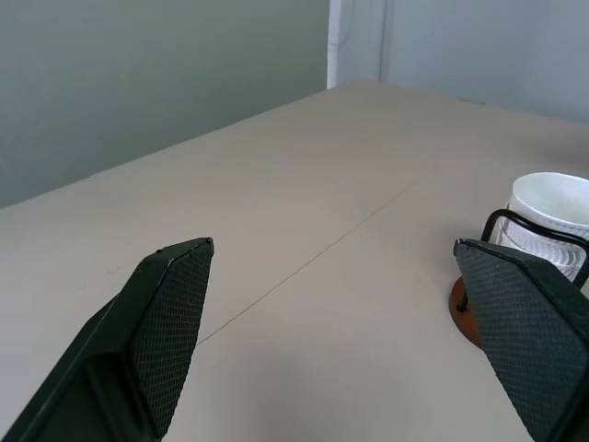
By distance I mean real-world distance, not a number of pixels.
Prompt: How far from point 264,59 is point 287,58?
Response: 7.2 centimeters

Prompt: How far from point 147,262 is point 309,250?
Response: 34.1 centimeters

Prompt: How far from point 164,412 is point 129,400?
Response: 1.2 centimeters

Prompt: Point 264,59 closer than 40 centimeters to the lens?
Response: nope

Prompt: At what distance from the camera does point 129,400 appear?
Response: 6.2 centimeters

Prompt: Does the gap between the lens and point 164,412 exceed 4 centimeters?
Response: yep

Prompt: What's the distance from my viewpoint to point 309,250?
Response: 41.4 centimeters

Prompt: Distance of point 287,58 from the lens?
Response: 91.3 centimeters

